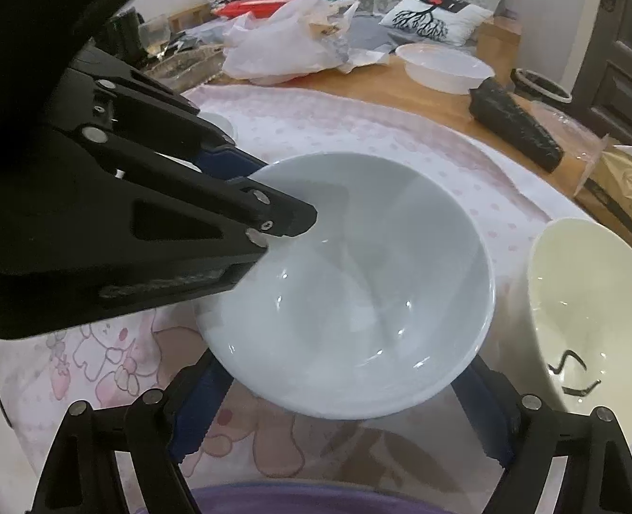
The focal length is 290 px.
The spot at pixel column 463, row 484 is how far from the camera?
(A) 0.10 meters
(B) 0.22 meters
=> A
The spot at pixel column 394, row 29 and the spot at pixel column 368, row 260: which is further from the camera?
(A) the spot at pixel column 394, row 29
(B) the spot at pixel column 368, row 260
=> A
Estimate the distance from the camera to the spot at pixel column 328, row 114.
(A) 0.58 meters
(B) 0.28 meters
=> B
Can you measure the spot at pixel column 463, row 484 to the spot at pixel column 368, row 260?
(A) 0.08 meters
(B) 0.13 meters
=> B
